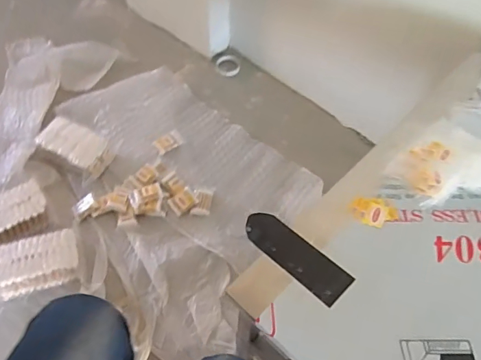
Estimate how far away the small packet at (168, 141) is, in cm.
134.3
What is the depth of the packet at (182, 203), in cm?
122.9
